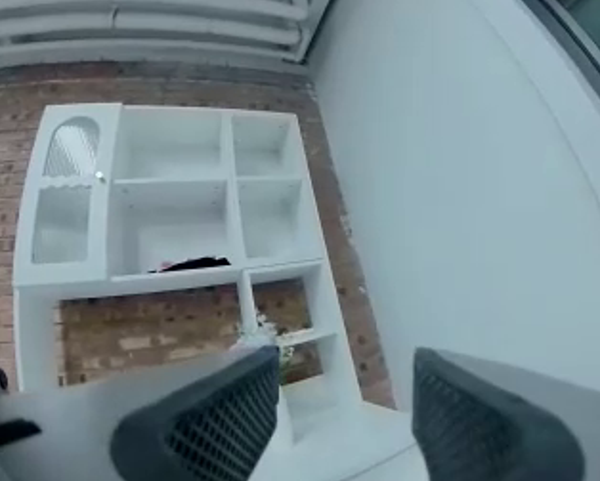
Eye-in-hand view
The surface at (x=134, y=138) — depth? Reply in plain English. About 1.048 meters from the camera.
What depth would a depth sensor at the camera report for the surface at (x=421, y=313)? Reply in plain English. That's 1.004 meters.
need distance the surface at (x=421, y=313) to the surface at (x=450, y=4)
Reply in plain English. Straight line: 1.101 meters.
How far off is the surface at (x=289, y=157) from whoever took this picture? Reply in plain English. It's about 1.186 meters away.
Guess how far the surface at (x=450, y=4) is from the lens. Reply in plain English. Estimated at 0.681 meters.
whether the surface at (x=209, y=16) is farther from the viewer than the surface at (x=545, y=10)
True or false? True.
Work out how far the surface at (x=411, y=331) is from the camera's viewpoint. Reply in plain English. 1.055 meters.
